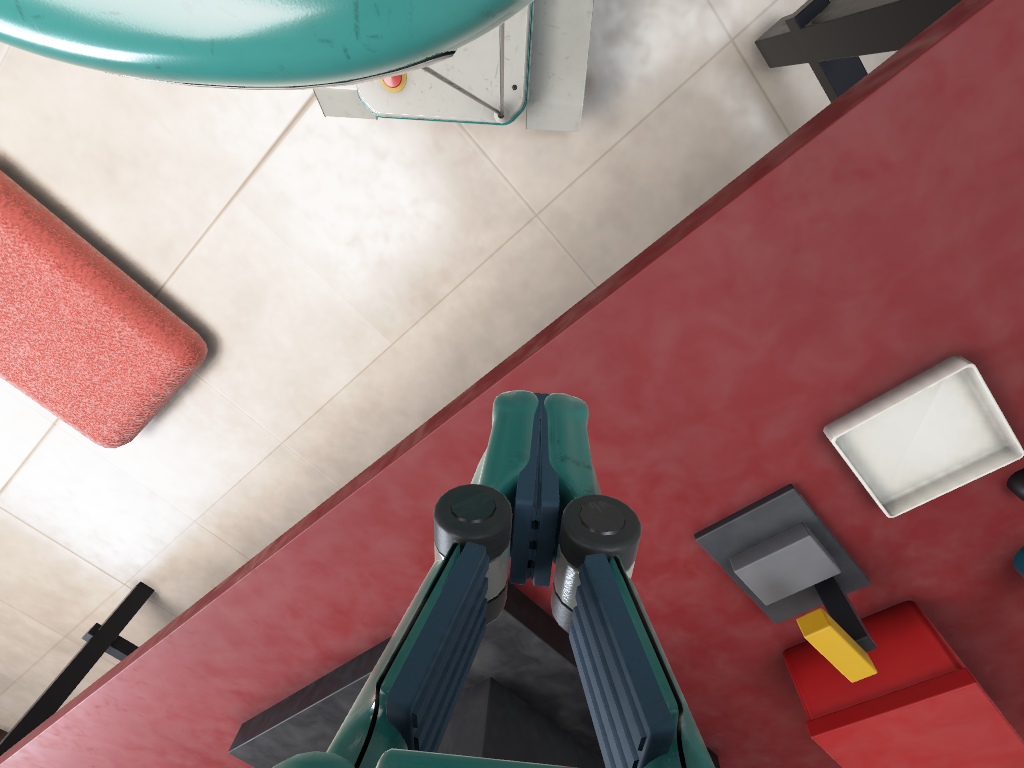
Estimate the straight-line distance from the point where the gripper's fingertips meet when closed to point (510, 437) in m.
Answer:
0.02

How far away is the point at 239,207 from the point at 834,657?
1387 mm

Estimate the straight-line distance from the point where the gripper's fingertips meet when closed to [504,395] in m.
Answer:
0.02

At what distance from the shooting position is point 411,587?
68.0 centimetres

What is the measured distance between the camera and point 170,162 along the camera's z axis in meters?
1.20

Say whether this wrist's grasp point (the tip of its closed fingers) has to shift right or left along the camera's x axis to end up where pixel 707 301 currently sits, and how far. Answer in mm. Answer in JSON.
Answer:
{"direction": "right", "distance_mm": 169}

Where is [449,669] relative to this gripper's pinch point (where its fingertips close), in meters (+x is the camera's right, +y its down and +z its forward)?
(-0.016, 0.025, -0.054)

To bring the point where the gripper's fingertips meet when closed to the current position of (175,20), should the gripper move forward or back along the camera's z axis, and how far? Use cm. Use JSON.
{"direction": "forward", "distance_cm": 12.4}

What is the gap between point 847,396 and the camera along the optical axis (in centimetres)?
50.6

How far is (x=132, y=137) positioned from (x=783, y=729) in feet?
5.56

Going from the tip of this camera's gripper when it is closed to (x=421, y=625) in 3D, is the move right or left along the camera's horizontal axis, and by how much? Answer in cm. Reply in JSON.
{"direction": "left", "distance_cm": 2.0}

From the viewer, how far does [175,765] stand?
0.95 meters

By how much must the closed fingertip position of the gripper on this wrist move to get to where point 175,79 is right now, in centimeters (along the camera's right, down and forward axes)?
(-19.1, -18.6, 15.3)

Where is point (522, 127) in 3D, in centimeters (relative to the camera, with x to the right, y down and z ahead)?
(2.2, -54.6, 111.8)

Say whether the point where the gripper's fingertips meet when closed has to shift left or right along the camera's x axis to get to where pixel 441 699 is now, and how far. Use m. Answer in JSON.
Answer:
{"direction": "left", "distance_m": 0.017}

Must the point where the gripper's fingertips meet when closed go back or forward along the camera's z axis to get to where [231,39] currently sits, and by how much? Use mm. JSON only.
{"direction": "forward", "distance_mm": 128}

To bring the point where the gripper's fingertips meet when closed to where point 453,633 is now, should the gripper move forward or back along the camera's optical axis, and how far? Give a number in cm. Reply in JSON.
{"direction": "back", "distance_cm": 5.6}

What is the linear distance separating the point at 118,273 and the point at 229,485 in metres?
0.71

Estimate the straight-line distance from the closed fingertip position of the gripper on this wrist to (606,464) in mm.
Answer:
445

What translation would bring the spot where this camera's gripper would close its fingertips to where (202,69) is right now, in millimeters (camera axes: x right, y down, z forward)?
(-169, -185, 142)
